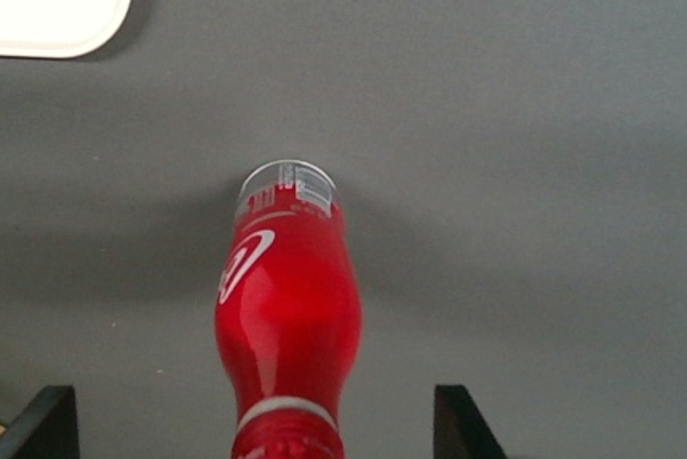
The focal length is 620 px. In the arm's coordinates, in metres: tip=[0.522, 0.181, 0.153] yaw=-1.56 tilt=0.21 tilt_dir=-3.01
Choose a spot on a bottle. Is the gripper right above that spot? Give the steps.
Bottle: pixel (288, 306)
Spot straight below the gripper: (252, 332)
Error right in the image ≈ 0.011 m
Error up in the image ≈ 0.003 m
Image right, in the arm's axes = (cos(yaw), sin(yaw)) = (cos(-1.56), sin(-1.56)) = (0.011, -1.000)
Image up, in the arm's axes = (-sin(yaw), cos(yaw)) = (1.000, 0.011)
Move = error right · image right + error up · image up = 0.011 · (0.011, -1.000) + 0.003 · (1.000, 0.011) = (0.003, -0.011) m
Target = tip + move = (0.522, 0.181) + (0.003, -0.011) = (0.525, 0.170) m
Distance to move = √(0.003² + (-0.011)²) = 0.011 m
Lined up (within 0.02 m)? 0.011 < 0.02, so yes
